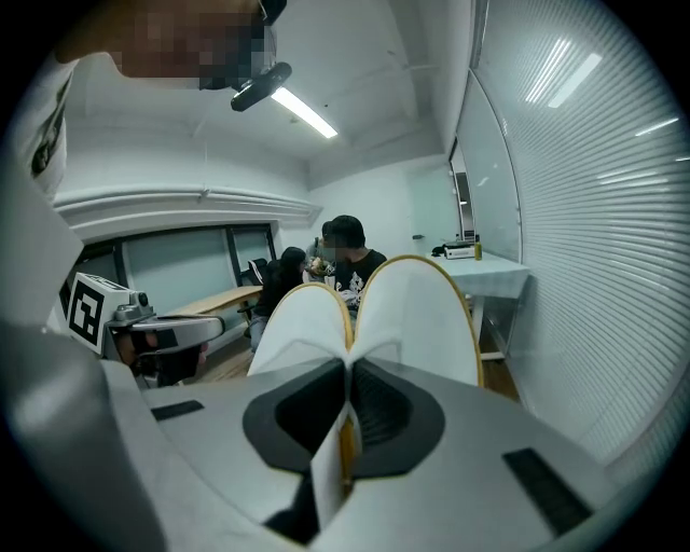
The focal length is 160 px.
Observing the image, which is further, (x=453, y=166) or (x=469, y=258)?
(x=453, y=166)

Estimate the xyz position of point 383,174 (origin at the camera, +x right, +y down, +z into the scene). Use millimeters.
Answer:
(689, -1917, 2719)

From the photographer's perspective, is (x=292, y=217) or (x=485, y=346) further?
(x=292, y=217)

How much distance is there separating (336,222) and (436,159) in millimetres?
2719

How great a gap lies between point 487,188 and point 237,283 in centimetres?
347.2

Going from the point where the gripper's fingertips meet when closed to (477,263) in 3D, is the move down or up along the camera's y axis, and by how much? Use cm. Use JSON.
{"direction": "up", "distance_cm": 14.7}

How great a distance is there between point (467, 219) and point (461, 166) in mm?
847

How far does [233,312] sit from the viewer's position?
7.864 ft

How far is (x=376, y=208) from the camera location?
2922mm

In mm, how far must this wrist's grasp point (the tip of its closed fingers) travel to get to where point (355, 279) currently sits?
849

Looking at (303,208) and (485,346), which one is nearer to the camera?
(485,346)

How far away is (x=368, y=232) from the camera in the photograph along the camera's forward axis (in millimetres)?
3108

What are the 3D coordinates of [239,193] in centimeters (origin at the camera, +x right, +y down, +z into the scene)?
(-140.4, -110.0, 179.8)

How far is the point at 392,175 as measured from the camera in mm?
2647

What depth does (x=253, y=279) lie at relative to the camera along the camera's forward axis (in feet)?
8.697

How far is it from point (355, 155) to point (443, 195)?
74.23 inches

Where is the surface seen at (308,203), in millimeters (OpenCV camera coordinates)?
(-734, -1443, 3002)

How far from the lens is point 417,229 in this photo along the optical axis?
267.4 centimetres

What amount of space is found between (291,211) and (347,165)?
4.959 ft

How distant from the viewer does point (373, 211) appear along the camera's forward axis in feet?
9.719

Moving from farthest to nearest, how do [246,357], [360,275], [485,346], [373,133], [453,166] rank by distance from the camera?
[373,133]
[453,166]
[246,357]
[485,346]
[360,275]

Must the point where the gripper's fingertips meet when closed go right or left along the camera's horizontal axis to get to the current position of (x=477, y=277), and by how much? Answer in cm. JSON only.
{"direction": "right", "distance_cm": 75.5}

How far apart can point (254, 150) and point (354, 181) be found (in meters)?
1.957

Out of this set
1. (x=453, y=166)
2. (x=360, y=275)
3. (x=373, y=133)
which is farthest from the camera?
(x=373, y=133)

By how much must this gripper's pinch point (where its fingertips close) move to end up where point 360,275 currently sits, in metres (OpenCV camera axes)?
(0.089, -0.060, 0.825)

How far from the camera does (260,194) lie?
2.052m

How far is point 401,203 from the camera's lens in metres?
2.696
